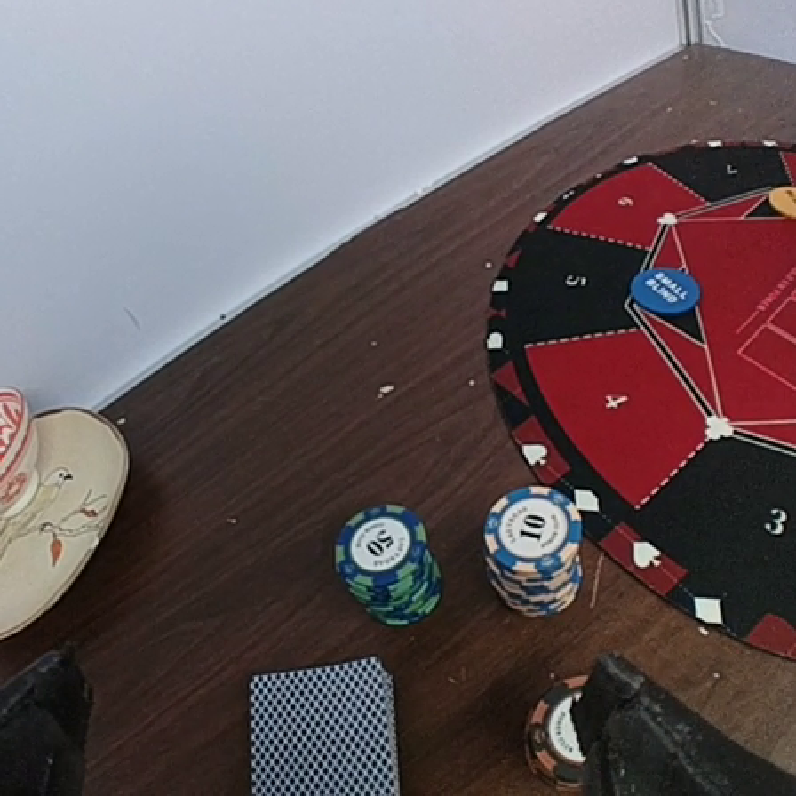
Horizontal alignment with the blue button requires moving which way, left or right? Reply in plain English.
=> Right, judging by the image.
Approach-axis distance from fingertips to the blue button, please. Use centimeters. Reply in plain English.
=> 28.6 cm or so.
